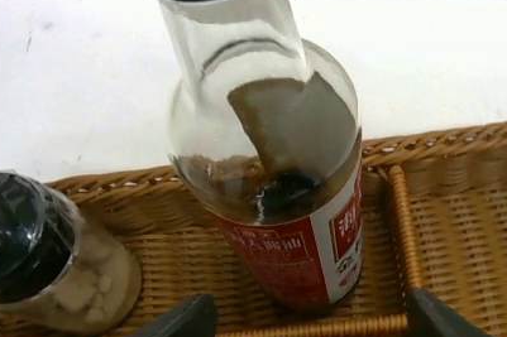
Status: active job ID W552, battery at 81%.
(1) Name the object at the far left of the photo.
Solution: It is a small clear jar with a dark lid.
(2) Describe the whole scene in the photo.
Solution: A glass bottle of dark liquid with a red and white label stands in a brown woven basket, next to a small dark-lidded jar of pale contents. The basket rests against a white surface, and dark gripper tips show at the bottom edge.
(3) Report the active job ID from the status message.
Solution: The active job ID is W552.
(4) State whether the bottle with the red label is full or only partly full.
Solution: It is only partly full.
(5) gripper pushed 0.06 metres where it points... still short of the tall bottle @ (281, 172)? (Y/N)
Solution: N
